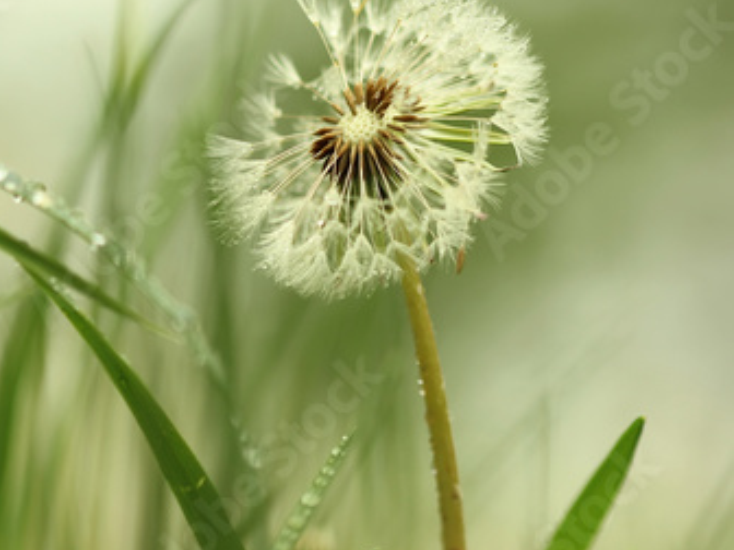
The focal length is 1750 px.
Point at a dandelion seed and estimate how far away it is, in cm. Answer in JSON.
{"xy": [381, 136], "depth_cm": 23.9}
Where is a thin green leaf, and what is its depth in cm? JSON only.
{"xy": [304, 509], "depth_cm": 20.0}
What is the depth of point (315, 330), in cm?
30.4
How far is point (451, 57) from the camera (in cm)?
25.3
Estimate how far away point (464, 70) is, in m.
0.25
